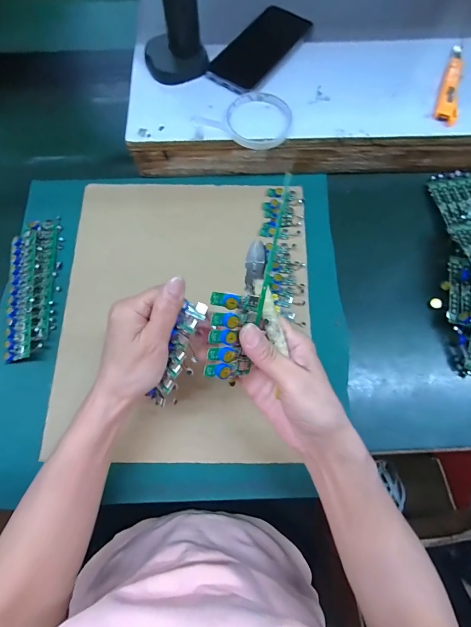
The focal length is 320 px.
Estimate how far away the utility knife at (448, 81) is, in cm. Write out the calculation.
Edges: (459, 45), (444, 123)
True size parallel to the image plane ≈ 10.3 cm
Apparent size = √((459 − 444)² + (123 − 45)²) = 79 px
Depth = focal length × true size ÷ apparent size = 320 × 10.3 ÷ 79 = 41.7 cm
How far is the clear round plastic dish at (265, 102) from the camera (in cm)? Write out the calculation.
Edges: (225, 118), (292, 118)
True size parallel to the image plane ≈ 8.3 cm
Apparent size = 292 − 225 = 67 px
Depth = focal length × true size ÷ apparent size = 320 × 8.3 ÷ 67 = 39.6 cm
